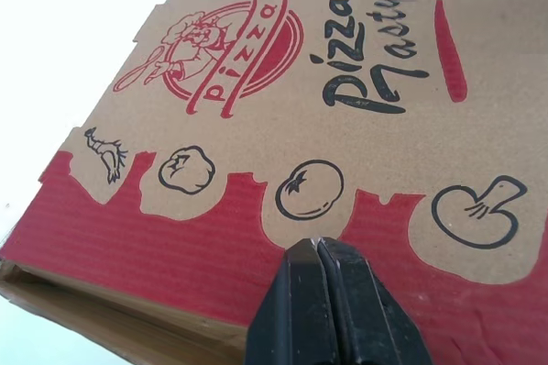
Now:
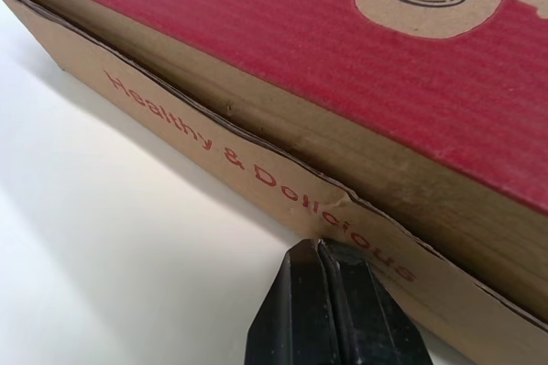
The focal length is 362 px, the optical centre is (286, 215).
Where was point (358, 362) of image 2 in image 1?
on the gripper
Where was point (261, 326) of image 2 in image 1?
on the gripper
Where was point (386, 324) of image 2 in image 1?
on the gripper
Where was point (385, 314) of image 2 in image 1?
on the gripper
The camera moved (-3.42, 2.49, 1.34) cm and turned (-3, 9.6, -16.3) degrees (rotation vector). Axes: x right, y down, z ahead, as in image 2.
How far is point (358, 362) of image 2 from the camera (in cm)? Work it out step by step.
Match in image 1: it moves with the camera, so can't triangulate
Depth ≈ 5.6 cm
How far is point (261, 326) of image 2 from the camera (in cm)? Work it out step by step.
Match in image 1: it moves with the camera, so can't triangulate
Depth ≈ 6.5 cm
